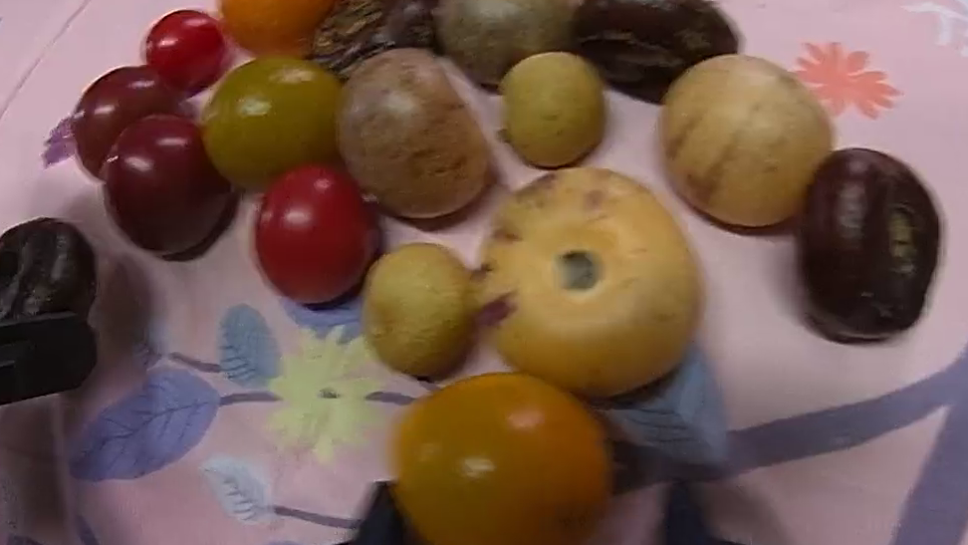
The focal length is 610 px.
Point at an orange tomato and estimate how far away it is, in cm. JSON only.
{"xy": [502, 473], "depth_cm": 10.0}
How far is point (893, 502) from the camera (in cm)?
11.9
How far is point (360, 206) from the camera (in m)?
0.14
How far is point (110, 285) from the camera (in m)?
0.16
